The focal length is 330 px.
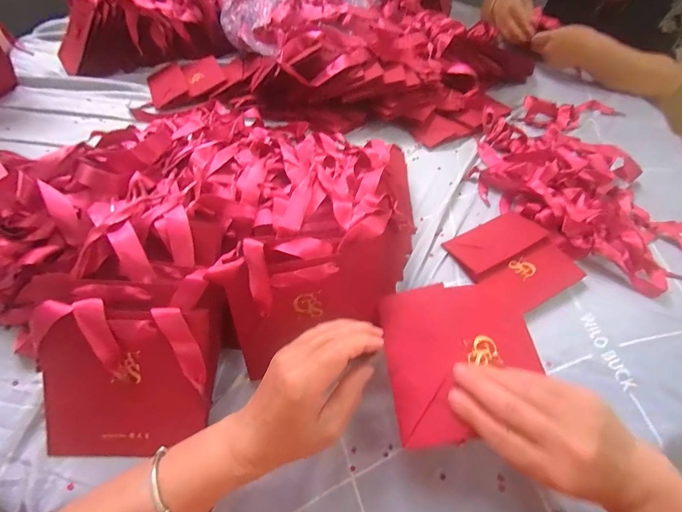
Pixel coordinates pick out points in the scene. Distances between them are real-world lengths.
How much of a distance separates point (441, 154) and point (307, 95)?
0.259 m

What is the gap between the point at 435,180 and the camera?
0.554 meters

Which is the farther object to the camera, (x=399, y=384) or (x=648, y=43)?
(x=648, y=43)

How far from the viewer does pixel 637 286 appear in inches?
17.35

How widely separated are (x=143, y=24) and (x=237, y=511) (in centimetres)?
85.3

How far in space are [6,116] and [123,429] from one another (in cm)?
65.3

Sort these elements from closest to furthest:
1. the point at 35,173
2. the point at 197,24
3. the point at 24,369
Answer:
the point at 24,369, the point at 35,173, the point at 197,24

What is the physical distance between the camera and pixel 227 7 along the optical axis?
0.731m

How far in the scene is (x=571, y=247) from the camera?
45.9 centimetres

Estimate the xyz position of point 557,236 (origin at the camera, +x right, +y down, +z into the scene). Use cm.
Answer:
(31.5, -2.7, 46.5)

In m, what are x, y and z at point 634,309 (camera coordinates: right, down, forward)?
(0.400, 0.073, 0.427)

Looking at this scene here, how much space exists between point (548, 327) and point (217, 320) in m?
0.390

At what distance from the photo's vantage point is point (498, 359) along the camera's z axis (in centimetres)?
29.6

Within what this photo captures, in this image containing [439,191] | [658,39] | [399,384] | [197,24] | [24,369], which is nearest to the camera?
[399,384]

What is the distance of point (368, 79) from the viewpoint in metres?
0.599

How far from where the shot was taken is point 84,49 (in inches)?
27.57

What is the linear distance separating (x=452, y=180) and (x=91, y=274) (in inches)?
19.73

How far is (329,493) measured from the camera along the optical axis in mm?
293

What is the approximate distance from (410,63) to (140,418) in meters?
0.671

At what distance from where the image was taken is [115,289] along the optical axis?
0.991ft

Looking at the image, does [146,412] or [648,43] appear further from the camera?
[648,43]

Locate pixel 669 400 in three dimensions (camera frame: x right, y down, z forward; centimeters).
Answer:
(38.0, 16.7, 35.6)
